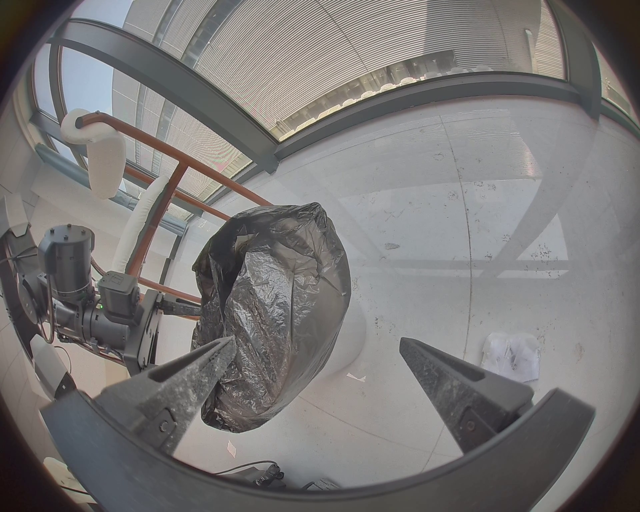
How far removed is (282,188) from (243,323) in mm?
699

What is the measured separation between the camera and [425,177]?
347 mm

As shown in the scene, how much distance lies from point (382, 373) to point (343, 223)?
36.0 centimetres

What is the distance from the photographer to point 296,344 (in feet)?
0.426

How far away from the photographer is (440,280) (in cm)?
27.4

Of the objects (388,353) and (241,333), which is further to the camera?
(388,353)

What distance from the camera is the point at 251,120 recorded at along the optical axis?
2.110 ft

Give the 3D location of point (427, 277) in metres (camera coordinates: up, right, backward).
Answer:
(-0.039, 0.205, -0.290)

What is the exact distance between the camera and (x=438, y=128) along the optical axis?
354 mm

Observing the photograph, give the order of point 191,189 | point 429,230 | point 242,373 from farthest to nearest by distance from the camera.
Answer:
1. point 191,189
2. point 429,230
3. point 242,373

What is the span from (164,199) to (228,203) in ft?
2.778

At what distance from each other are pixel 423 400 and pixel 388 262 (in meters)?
0.273

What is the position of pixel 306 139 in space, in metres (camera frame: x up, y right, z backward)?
(0.537, -0.054, -0.696)

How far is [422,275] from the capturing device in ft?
0.972

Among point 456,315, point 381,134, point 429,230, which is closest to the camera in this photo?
point 456,315

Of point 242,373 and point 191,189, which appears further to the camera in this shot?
point 191,189

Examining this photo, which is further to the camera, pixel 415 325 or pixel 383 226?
pixel 383 226

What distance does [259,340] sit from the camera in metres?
0.130

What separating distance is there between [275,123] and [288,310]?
917 millimetres

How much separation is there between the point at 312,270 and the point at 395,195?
1.124 feet

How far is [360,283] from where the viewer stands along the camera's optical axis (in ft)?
1.215

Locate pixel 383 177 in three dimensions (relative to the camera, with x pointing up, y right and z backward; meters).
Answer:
(0.212, 0.175, -0.421)

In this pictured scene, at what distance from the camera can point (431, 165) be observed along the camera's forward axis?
344mm
